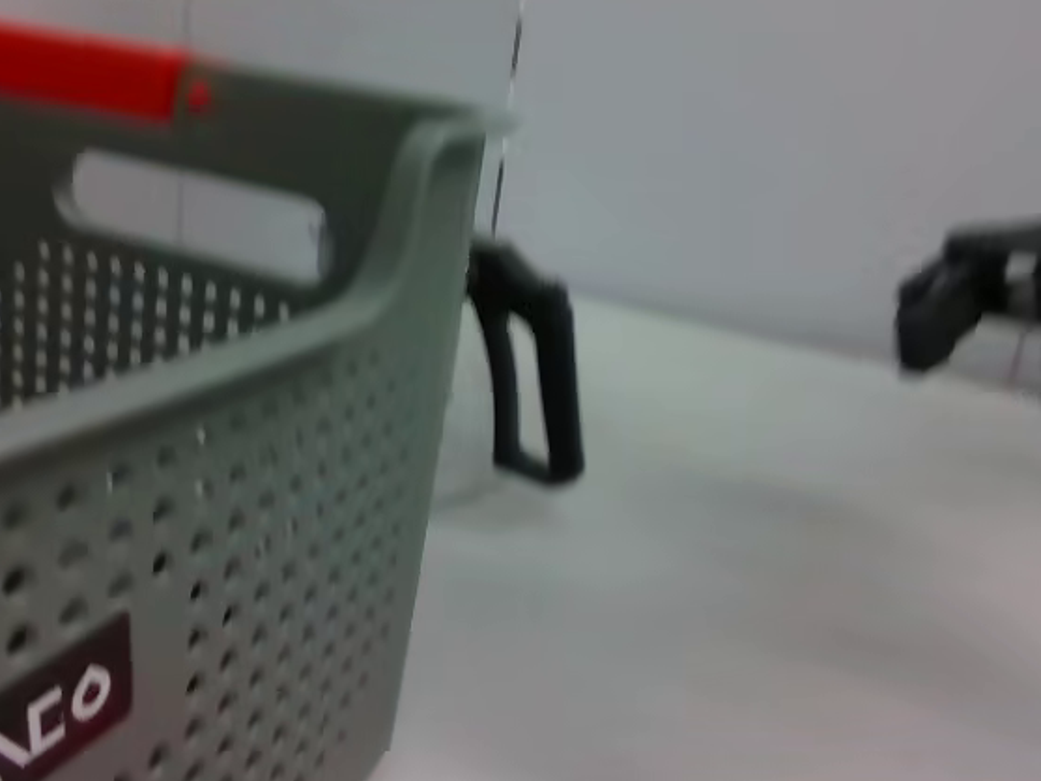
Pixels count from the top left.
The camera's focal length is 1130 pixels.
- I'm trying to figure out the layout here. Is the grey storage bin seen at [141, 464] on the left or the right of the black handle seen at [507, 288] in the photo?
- left
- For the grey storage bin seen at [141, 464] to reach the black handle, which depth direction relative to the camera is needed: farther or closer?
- farther
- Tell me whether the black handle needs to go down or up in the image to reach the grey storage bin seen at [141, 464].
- down
